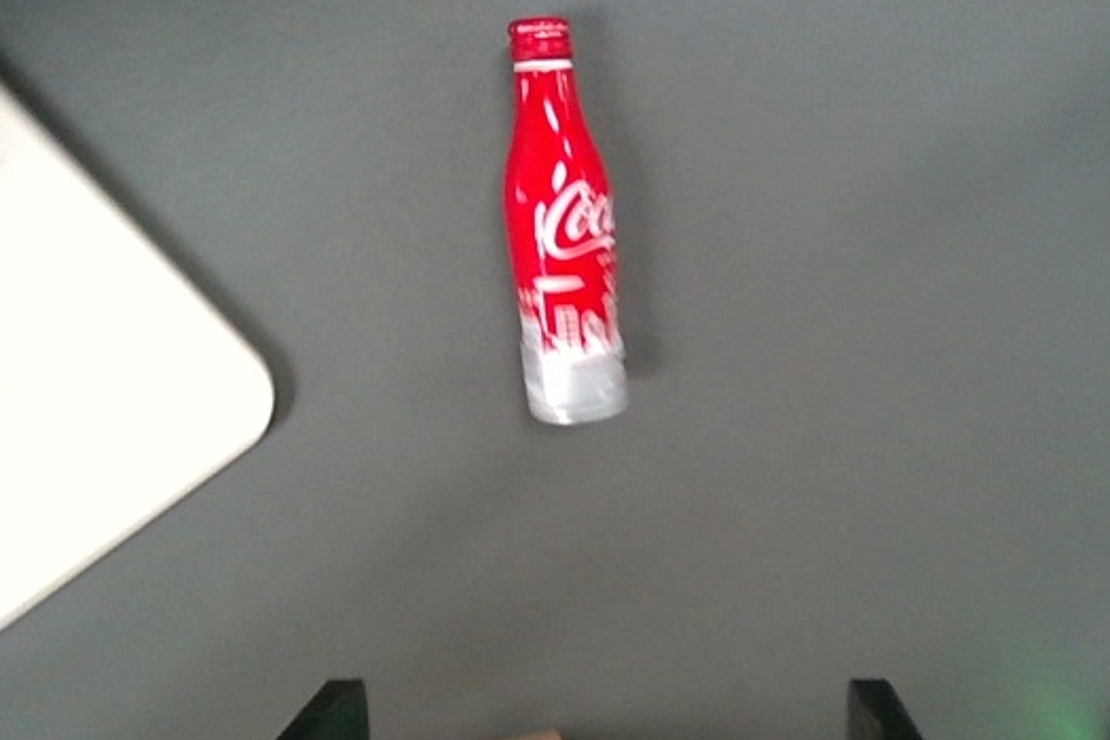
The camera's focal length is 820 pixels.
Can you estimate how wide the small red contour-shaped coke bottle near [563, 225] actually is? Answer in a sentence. The estimated width of the small red contour-shaped coke bottle near [563, 225] is 2.0 inches.
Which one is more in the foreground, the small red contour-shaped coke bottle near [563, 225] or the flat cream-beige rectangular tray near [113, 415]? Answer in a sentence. Checking the small red contour-shaped coke bottle near [563, 225] against the flat cream-beige rectangular tray near [113, 415], the one with less depth is the small red contour-shaped coke bottle.
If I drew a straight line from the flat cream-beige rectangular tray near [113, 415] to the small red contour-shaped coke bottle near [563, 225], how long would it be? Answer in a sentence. Between the flat cream-beige rectangular tray near [113, 415] and the small red contour-shaped coke bottle near [563, 225], the distance is 10.6 inches.
